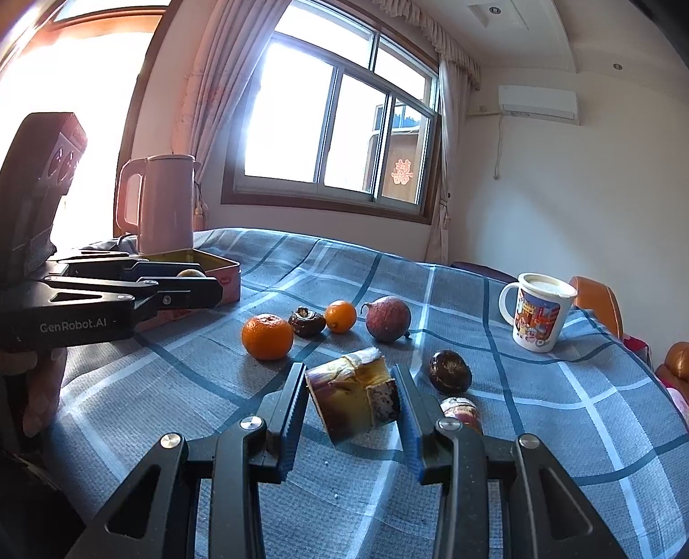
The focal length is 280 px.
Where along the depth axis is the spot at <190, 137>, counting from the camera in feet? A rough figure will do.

3

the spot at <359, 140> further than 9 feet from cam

No

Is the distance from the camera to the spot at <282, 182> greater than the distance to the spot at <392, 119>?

No

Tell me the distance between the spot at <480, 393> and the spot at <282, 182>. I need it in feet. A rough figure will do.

5

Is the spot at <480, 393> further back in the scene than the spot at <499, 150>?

No

